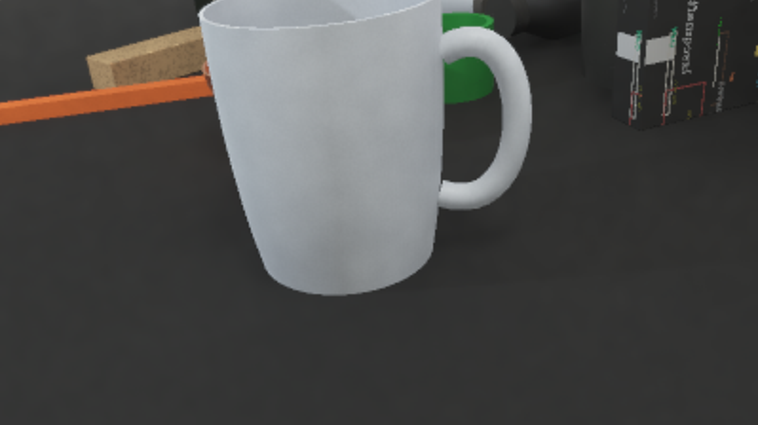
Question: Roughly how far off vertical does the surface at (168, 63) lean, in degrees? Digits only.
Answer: 0

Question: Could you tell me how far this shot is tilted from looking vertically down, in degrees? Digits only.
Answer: 63

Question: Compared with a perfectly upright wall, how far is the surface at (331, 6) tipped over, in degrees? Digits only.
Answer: 0

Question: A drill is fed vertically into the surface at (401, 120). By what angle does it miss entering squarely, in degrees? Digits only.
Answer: 88

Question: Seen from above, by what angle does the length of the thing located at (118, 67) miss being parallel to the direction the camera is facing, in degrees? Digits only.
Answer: 46

